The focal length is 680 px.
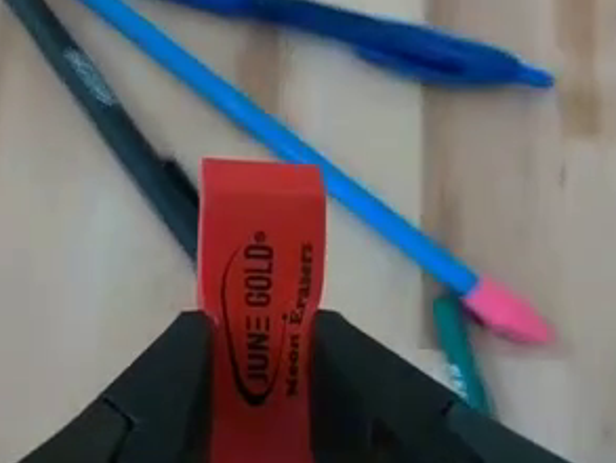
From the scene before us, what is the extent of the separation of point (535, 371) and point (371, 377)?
0.133m

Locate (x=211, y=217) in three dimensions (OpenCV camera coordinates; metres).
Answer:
(-0.014, -0.002, 0.096)

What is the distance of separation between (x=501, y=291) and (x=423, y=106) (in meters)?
0.060

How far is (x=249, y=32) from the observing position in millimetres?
208

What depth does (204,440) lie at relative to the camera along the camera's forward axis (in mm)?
86

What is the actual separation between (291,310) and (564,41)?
0.174 meters

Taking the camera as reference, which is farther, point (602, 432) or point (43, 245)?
point (602, 432)

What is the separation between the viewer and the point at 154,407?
0.071 meters

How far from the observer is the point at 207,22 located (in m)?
0.206

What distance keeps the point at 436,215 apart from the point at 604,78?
0.075 m

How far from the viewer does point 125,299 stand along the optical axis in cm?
18.1

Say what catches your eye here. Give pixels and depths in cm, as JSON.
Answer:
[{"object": "blue pen", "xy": [324, 24], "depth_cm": 20.9}, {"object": "red eraser", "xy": [259, 318], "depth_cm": 9.6}, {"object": "black pen", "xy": [85, 76], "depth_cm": 18.8}]

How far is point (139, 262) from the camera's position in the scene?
18.4 centimetres

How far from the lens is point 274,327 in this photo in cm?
9.6

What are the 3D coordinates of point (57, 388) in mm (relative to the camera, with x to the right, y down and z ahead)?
(-66, 41, 172)

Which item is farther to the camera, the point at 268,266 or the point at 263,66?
the point at 263,66

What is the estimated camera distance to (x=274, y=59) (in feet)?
0.681

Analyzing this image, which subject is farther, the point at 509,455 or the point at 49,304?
the point at 49,304
